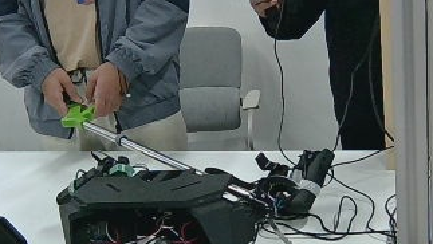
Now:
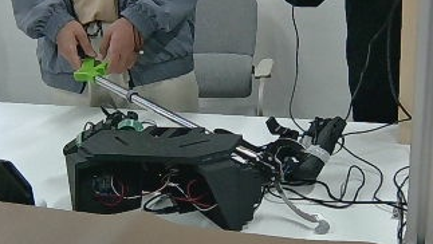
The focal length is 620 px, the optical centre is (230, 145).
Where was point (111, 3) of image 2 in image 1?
[94, 50]
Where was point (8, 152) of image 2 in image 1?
[1, 204]
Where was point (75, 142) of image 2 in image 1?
[68, 191]
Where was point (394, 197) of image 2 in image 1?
[387, 226]
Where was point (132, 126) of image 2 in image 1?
[123, 171]
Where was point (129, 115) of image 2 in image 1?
[120, 160]
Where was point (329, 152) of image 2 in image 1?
[319, 184]
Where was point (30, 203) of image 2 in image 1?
out of view
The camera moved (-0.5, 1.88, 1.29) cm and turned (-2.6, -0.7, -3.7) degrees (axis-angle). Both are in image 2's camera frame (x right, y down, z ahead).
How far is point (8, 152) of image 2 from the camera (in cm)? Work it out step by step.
Same point in image 1: (1, 204)
Lens distortion: small
With the camera's turn undone = (1, 204) rotated by (2.6, 0.7, 3.7) degrees = (8, 161)
Disparity in y = 161 - 152 = 9 px, too small to triangulate
Depth by eye ≈ 131.0 cm
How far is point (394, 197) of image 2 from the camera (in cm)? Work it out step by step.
Same point in image 1: (387, 226)
Lens distortion: small
With the camera's turn undone = (387, 226) rotated by (2.6, 0.7, 3.7) degrees = (390, 208)
Disparity in y = 208 - 197 = 11 px
Pixels from centre = 208 - 145 = 63 px
Depth = (focal length * move down - pixels from centre * move ahead) / disparity = (620 * 1.88 - 63 * 1.29) / 11 = (1165.6 - 81.27) / 11 = 1084.33 / 11 = 98.6 cm
